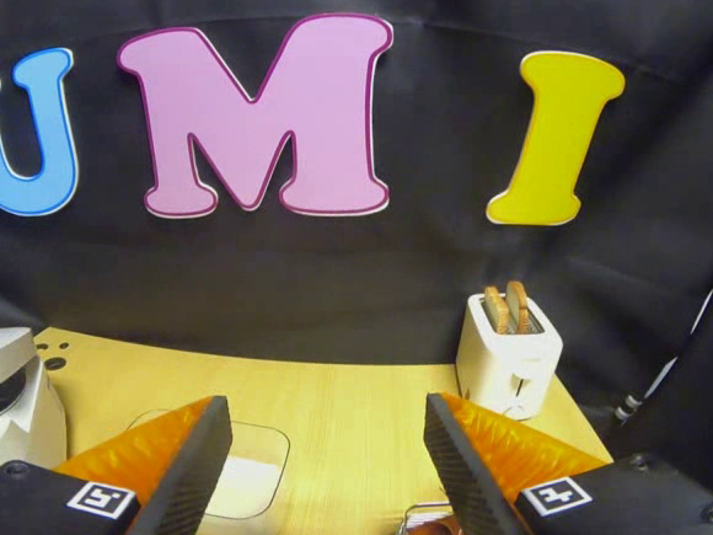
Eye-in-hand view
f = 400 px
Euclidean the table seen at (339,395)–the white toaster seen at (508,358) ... 29 centimeters
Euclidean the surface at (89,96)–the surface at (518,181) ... 63 centimeters
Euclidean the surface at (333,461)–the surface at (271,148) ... 49 centimeters
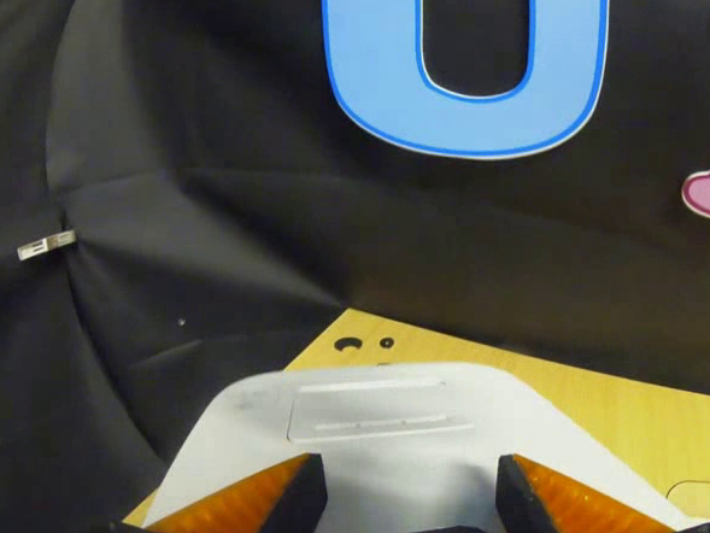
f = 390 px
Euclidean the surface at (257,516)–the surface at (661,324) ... 52 centimeters
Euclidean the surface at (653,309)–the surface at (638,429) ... 20 centimeters
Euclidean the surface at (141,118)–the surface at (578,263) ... 66 centimeters
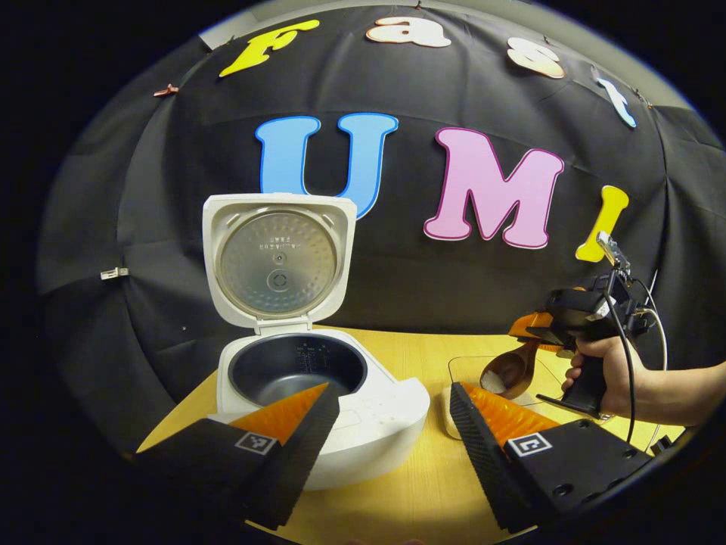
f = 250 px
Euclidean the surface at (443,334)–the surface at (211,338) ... 74 centimeters
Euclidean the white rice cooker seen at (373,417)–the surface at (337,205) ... 33 centimeters
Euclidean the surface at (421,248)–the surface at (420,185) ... 17 centimeters
